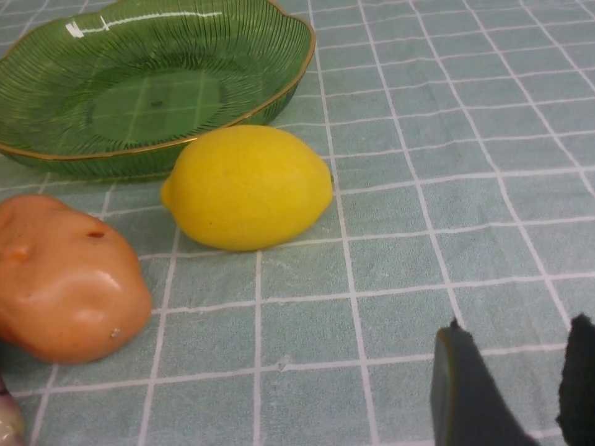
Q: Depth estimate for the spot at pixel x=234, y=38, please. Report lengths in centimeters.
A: 48.5cm
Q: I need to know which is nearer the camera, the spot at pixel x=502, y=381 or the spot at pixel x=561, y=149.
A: the spot at pixel x=502, y=381
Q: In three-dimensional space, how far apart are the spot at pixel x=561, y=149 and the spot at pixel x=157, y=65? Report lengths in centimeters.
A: 32.9cm
